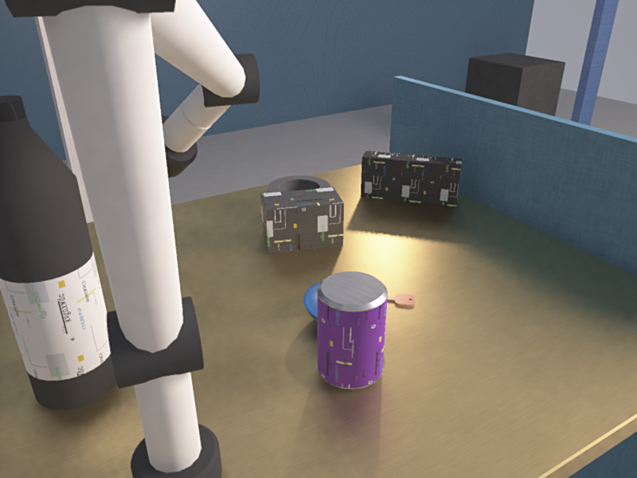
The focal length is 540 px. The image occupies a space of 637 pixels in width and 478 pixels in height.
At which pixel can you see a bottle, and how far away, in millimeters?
[49,269], 496 millimeters

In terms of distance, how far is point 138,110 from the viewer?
25.8 centimetres

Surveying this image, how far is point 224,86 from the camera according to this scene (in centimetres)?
55.0

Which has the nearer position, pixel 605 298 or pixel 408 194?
pixel 605 298

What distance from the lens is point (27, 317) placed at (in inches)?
20.19

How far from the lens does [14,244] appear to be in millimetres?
476

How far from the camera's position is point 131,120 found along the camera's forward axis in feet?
0.846

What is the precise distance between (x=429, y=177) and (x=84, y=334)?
67.4 cm

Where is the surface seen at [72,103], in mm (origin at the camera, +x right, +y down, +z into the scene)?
(-113, -62, 251)

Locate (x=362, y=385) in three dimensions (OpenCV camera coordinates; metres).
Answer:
(0.048, 0.157, 0.587)

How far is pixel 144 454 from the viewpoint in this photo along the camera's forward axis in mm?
472

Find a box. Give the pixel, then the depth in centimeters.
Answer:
[410, 178], 102.0 centimeters

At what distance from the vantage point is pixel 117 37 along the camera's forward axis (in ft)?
0.749

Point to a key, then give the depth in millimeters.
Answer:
[403, 299], 741 millimeters

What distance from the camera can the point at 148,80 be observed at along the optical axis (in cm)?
25.5

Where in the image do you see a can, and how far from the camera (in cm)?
(351, 329), 55.0 cm

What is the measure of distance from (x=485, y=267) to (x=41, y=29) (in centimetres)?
167.2

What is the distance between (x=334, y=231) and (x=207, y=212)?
0.270m

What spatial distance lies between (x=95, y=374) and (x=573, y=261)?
0.689m

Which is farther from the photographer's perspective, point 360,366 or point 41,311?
point 360,366
